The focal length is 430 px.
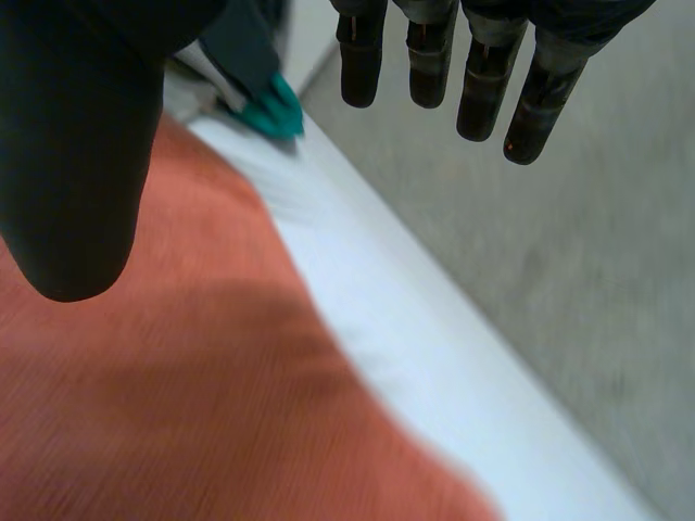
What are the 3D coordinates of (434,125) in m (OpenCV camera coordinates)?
(0.153, -0.222, 0.720)

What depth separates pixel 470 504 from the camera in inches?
10.31

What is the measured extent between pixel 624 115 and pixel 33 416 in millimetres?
668

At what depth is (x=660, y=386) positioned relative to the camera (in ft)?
1.632

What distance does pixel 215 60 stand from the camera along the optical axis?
1.415 feet

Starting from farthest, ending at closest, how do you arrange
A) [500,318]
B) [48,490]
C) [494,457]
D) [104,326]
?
[500,318] > [494,457] > [104,326] > [48,490]

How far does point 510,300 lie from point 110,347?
548mm

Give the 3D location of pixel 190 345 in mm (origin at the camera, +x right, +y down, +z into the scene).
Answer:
(-76, 44, 212)

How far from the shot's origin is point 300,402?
0.763ft

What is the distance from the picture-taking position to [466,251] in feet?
2.172

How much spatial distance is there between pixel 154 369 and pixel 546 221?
557mm

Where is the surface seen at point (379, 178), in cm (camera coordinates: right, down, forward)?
(6.5, -14.2, 77.6)

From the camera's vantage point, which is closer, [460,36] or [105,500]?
[105,500]

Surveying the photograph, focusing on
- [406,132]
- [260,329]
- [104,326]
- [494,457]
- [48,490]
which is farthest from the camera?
[406,132]

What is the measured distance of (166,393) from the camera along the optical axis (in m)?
0.185

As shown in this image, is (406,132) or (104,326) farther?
(406,132)

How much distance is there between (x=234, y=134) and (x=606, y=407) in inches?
21.99

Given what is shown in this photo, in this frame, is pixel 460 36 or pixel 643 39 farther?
pixel 460 36

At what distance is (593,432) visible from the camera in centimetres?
53.1

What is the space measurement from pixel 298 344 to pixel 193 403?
8.5 centimetres

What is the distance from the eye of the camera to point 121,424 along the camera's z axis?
16.3 cm

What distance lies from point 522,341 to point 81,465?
1.860 feet

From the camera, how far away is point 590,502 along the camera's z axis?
399 mm
